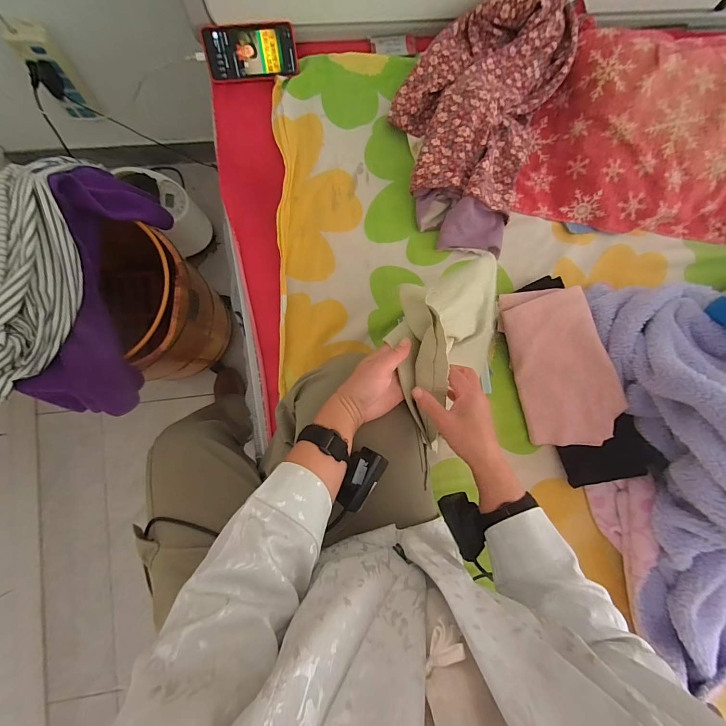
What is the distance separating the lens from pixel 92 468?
1.01 metres

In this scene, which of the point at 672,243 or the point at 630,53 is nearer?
the point at 630,53

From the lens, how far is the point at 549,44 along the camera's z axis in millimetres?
599

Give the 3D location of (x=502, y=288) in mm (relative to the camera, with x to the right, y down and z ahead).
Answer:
(247, -133, 625)

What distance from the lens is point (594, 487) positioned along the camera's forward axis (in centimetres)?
61.0

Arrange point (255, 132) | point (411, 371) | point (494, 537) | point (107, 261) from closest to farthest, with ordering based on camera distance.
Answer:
point (494, 537) → point (411, 371) → point (255, 132) → point (107, 261)

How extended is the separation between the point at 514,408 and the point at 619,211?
40.1 cm

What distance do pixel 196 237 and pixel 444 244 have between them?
2.347 feet

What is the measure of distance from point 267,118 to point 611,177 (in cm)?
61.5

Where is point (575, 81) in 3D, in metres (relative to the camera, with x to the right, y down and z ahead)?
(0.379, -0.501, 0.627)

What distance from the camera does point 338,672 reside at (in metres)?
0.21

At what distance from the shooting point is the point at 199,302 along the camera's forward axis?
2.466 ft

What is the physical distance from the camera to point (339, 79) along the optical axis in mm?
632

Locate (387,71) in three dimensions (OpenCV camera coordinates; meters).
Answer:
(0.043, -0.521, 0.631)

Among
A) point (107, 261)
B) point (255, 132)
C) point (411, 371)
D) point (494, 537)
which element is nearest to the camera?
point (494, 537)

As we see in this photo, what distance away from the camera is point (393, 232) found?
62.5 cm

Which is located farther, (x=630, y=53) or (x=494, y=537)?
(x=630, y=53)

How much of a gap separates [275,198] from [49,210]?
0.34 meters

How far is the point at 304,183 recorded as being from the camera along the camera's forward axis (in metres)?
0.61

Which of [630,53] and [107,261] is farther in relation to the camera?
[107,261]

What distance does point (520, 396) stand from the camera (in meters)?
0.61

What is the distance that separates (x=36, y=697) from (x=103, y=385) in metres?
1.02

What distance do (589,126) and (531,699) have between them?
78.8 cm
